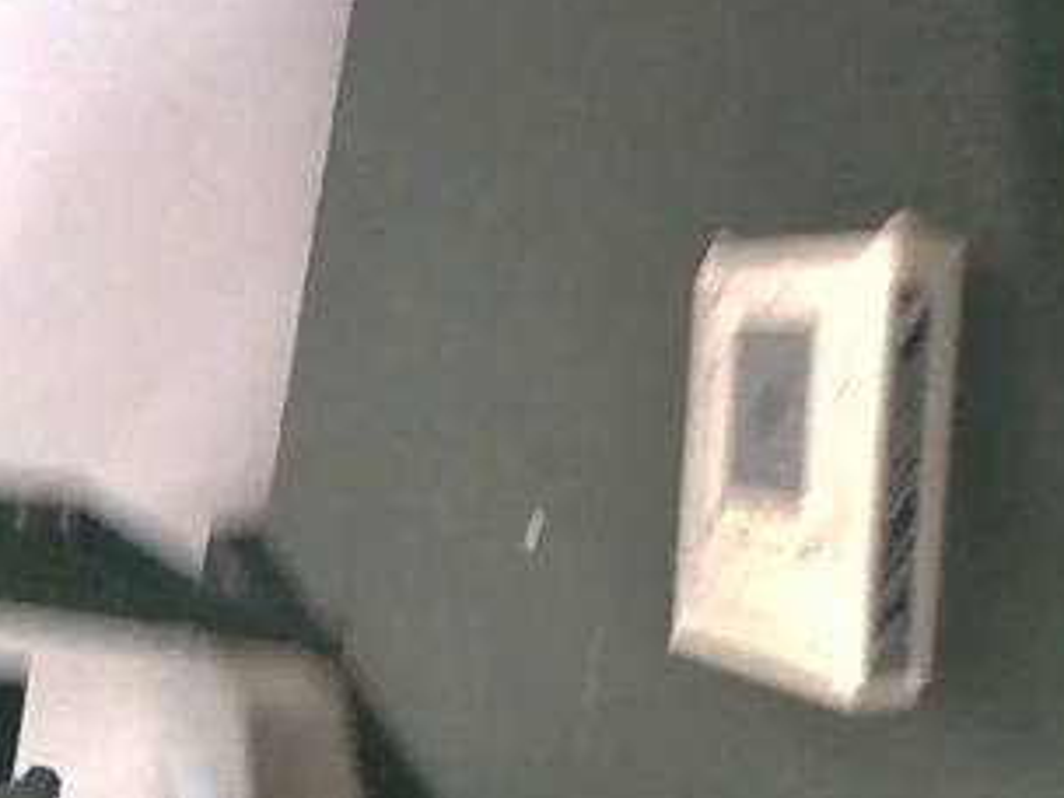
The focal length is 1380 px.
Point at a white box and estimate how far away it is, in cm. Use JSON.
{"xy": [813, 453], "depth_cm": 28.0}
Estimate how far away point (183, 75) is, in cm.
63.2
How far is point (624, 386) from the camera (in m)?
0.382
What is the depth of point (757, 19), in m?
0.338
